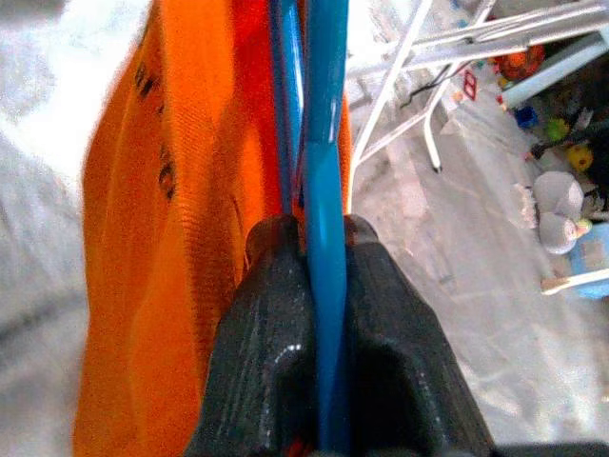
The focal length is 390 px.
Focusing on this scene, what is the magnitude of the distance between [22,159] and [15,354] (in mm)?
328

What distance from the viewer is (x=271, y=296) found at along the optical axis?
6.2cm

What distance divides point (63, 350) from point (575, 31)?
905 mm

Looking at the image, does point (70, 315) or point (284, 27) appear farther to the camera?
point (70, 315)

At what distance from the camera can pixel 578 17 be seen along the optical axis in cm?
54.5

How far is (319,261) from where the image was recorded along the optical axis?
6.5 cm

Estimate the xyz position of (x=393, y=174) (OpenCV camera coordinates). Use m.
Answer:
(0.270, -0.147, 1.160)

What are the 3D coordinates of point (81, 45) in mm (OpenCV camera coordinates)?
(-451, -364, 788)

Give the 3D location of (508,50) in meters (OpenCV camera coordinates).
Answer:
(0.324, -0.273, 0.608)

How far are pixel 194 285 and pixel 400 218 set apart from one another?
108.8 centimetres

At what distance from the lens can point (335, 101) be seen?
6.6 centimetres

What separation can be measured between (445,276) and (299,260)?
1190mm

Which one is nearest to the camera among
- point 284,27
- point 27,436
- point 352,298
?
point 352,298

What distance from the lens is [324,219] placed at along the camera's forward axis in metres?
0.066

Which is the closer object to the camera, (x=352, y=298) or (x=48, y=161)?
(x=352, y=298)

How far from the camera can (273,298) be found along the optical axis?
0.062 meters

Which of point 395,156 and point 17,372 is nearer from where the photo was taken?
point 17,372

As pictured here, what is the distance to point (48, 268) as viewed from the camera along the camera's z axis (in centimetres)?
65.5

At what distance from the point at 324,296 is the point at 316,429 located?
0.021 m

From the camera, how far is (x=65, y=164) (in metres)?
0.712

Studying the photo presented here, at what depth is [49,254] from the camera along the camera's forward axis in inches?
26.06

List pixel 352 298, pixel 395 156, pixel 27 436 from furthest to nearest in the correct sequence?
pixel 395 156
pixel 27 436
pixel 352 298

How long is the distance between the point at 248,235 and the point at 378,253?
0.029 metres
